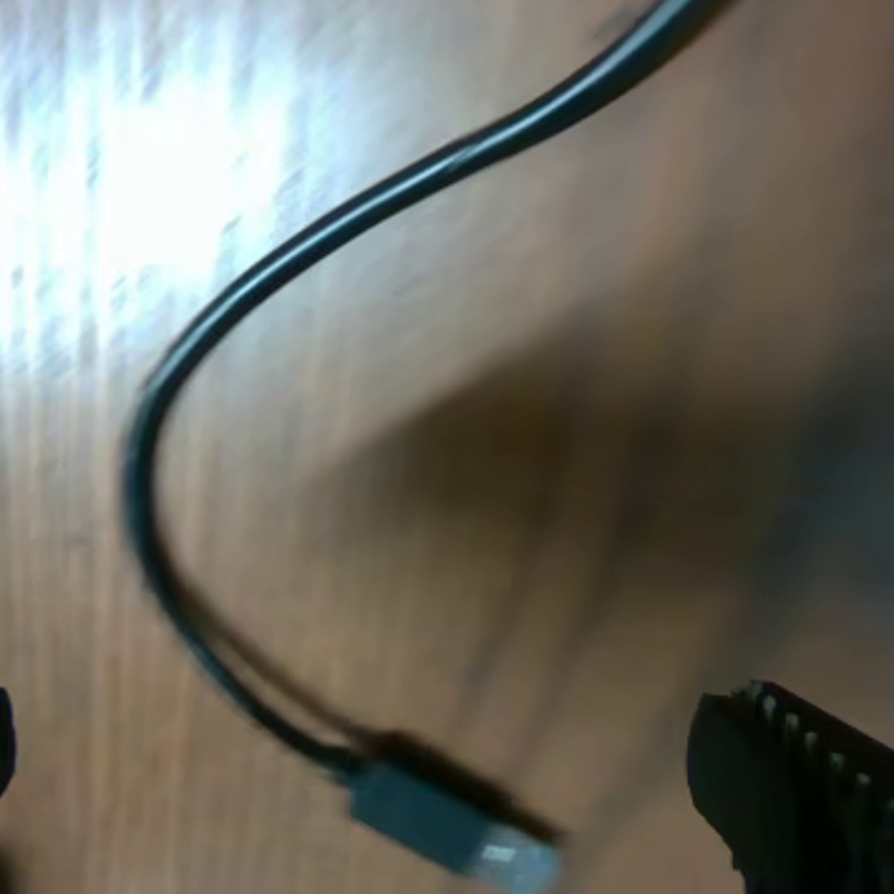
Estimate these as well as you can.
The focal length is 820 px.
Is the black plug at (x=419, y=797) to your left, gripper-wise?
no
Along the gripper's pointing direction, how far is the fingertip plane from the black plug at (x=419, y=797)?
3.8 centimetres
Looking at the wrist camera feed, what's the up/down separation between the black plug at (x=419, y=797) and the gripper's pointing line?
5.5 centimetres down
